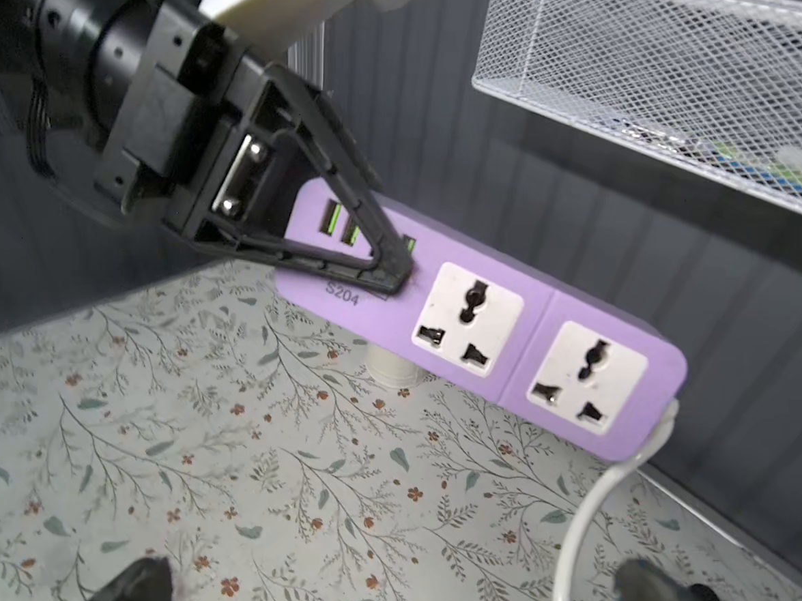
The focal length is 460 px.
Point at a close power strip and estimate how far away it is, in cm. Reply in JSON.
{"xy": [521, 340], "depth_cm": 17.3}
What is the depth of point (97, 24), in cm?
15.9
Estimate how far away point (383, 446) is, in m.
0.55
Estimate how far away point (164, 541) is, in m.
0.44
